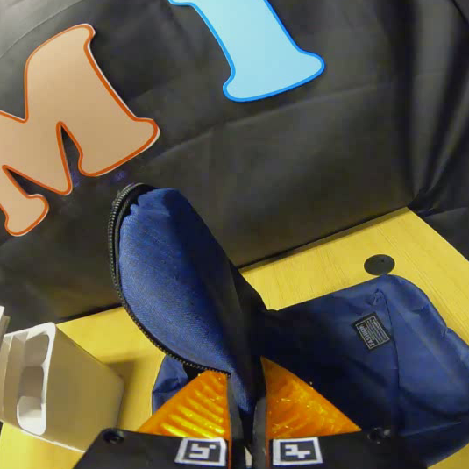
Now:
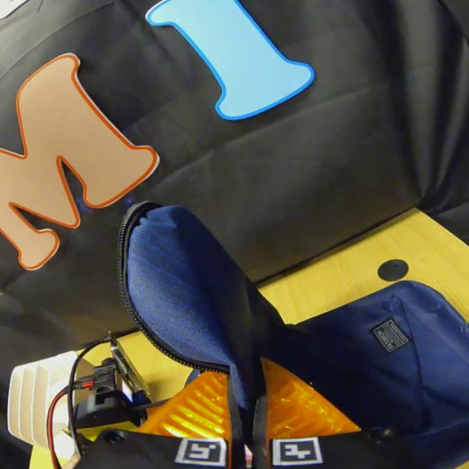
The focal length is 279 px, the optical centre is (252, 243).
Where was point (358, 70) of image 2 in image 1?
[367, 67]
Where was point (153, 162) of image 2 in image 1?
[153, 135]
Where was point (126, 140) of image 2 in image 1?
[129, 111]
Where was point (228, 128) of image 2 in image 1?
[232, 109]
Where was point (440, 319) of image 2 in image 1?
[422, 320]
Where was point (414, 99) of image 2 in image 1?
[418, 101]
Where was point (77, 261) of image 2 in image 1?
[64, 230]
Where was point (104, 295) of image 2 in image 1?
[89, 269]
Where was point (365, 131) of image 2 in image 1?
[366, 127]
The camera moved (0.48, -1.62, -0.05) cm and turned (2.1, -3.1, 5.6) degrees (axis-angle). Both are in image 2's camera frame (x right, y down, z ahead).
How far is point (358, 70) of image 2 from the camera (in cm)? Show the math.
Same point in image 1: (367, 67)
Lens distortion: too large to triangulate
Estimated depth ≈ 34.4 cm
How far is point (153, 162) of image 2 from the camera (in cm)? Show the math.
Same point in image 1: (153, 135)
Lens distortion: too large to triangulate
Estimated depth ≈ 39.2 cm
